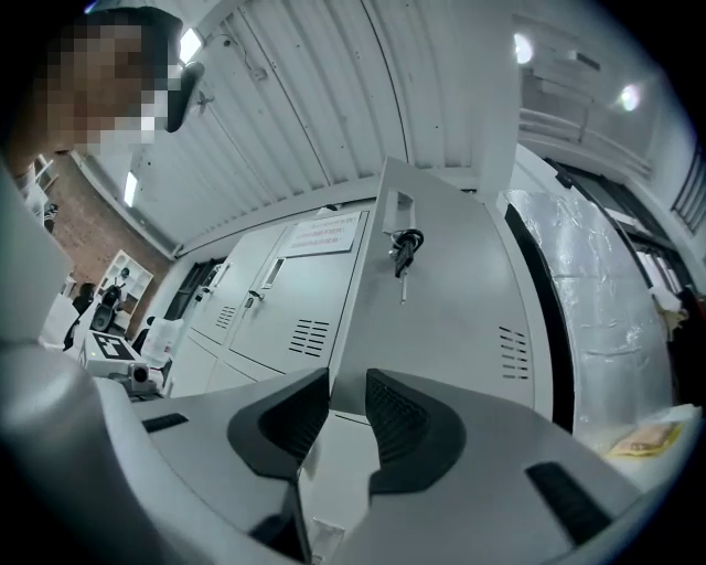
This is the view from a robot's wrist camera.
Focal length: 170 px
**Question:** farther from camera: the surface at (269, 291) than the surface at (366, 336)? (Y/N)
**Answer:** Y.

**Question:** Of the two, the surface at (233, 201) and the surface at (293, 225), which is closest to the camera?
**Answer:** The surface at (293, 225).

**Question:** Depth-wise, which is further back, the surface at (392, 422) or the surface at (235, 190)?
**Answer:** The surface at (235, 190).

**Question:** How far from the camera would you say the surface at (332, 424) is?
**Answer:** 19.0 cm.

